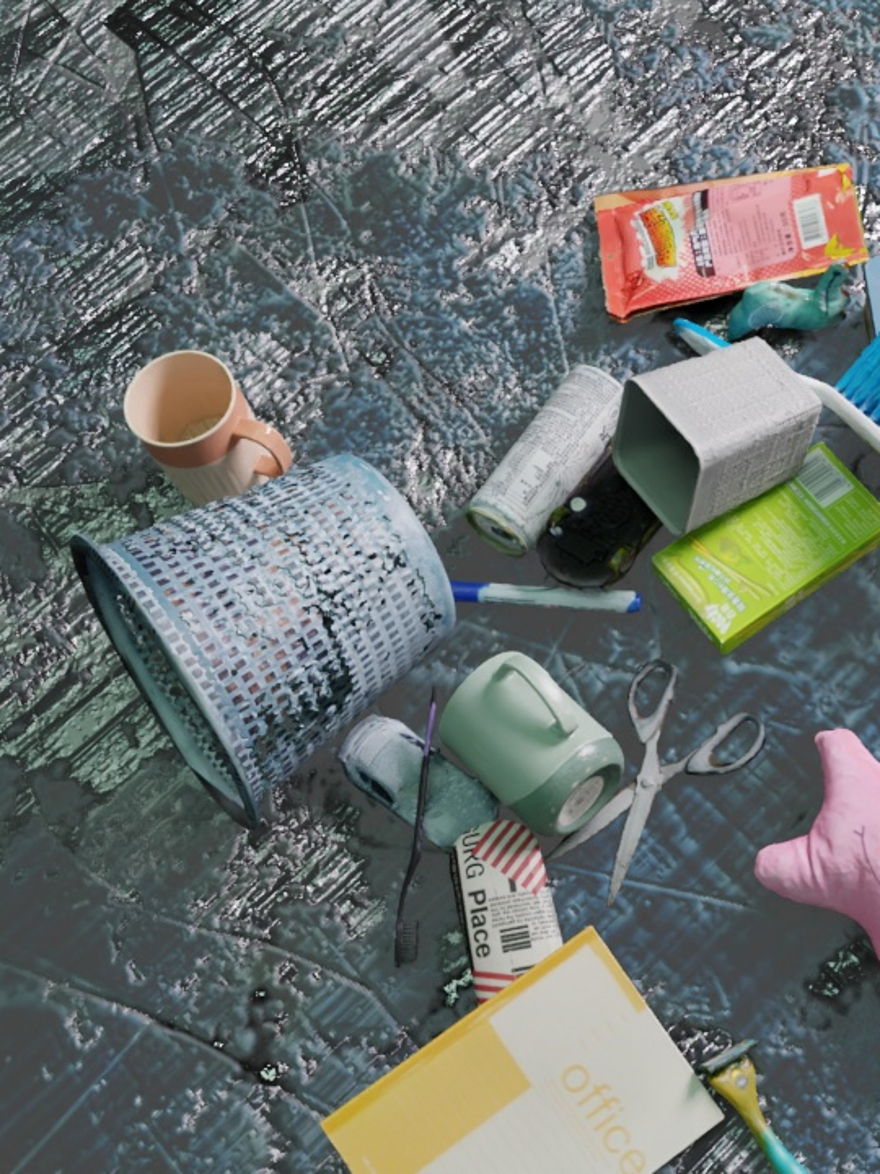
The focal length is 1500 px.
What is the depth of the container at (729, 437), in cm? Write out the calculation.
Opposite edges: (620, 473), (801, 378)
True size ≈ 14.3 cm
Size in the image = √((801 − 620)² + (473 − 378)²) = 204 px
Depth = focal length × true size / size in the image = 1500 × 14.3 / 204 = 105.1 cm
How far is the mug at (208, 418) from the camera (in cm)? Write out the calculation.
Opposite edges: (150, 361), (250, 488)
True size ≈ 12.2 cm
Size in the image = √((250 − 150)² + (488 − 361)²) = 162 px
Depth = focal length × true size / size in the image = 1500 × 12.2 / 162 = 113.0 cm
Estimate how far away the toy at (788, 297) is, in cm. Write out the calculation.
Opposite edges: (727, 321), (845, 290)
True size ≈ 9.3 cm
Size in the image = √((845 − 727)² + (321 − 290)²) = 122 px
Depth = focal length × true size / size in the image = 1500 × 9.3 / 122 = 114.3 cm
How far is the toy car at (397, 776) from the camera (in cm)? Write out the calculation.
Opposite edges: (351, 729), (476, 829)
True size ≈ 11.0 cm
Size in the image = √((476 − 351)² + (829 − 729)²) = 160 px
Depth = focal length × true size / size in the image = 1500 × 11.0 / 160 = 103.1 cm
